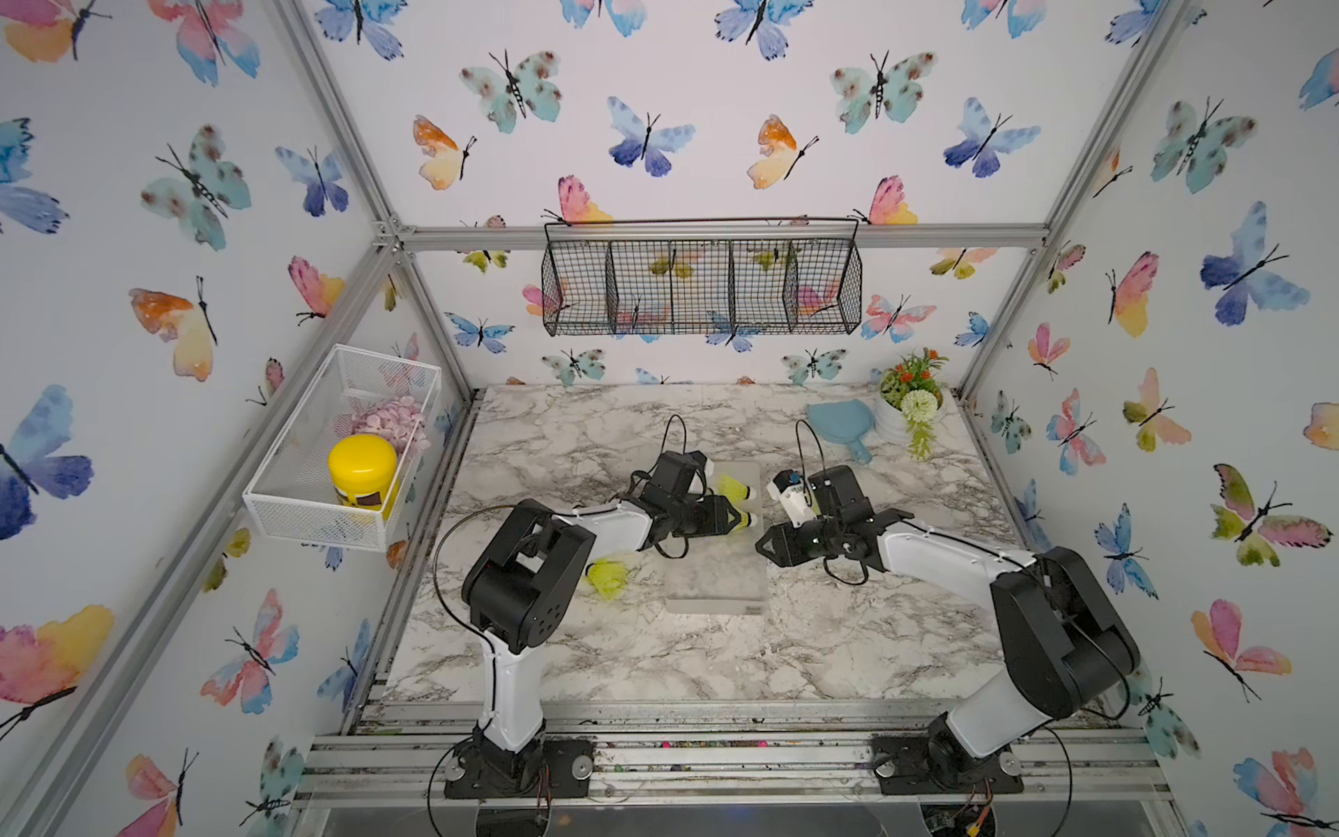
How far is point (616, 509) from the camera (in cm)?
68.8
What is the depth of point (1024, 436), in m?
1.07
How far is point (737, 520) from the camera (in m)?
0.93
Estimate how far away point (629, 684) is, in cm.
83.4
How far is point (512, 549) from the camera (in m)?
0.54
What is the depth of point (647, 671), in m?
0.84
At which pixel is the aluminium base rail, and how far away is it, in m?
(739, 751), 0.779 m
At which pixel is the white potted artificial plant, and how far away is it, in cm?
(911, 393), 102.1 cm
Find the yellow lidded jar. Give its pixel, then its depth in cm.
(363, 468), 64.1 cm
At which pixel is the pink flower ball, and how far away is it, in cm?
(401, 420), 70.5 cm
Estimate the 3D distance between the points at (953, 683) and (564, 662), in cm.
62.2
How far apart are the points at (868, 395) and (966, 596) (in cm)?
74.5
